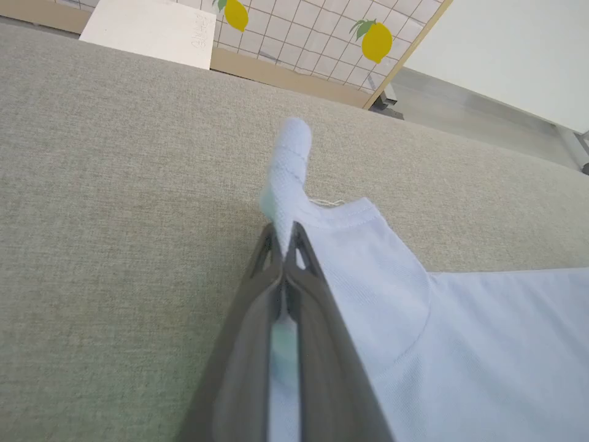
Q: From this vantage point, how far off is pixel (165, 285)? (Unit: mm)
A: 143 millimeters.
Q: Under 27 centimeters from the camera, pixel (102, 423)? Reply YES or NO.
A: YES.
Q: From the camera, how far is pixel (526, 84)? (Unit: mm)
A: 1094 millimeters.
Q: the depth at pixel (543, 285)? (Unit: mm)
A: 258 millimeters.
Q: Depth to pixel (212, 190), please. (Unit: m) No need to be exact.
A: 0.18 meters.
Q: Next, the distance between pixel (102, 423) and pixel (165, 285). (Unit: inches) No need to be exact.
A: 2 inches.
